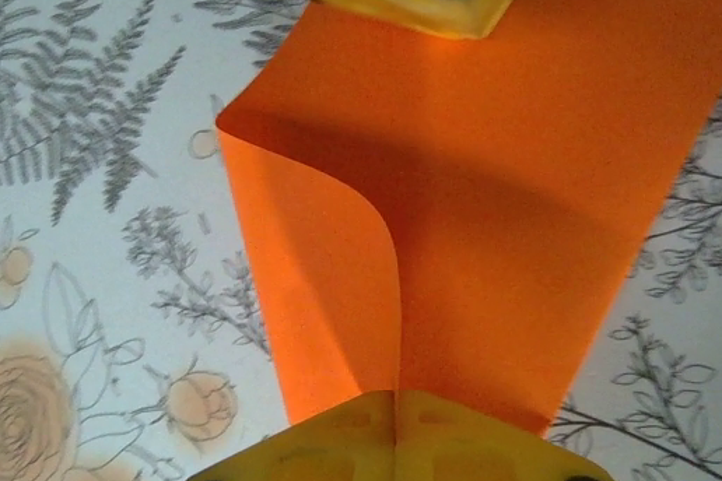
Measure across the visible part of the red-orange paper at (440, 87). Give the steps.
Real size ≈ 9.1 cm
Edges: (304, 17), (661, 201)
Size in the image = √((661 - 304)² + (201 - 17)²) = 402 px
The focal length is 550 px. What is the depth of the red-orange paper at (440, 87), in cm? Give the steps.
Distance = focal length · real size / size in the image = 550 · 9.1 / 402 = 12.5 cm
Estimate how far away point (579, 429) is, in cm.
10.5
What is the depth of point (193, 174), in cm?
14.3
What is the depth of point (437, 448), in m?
0.070
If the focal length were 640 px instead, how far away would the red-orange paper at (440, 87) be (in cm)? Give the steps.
Distance = focal length · real size / size in the image = 640 · 9.1 / 402 = 14.5 cm
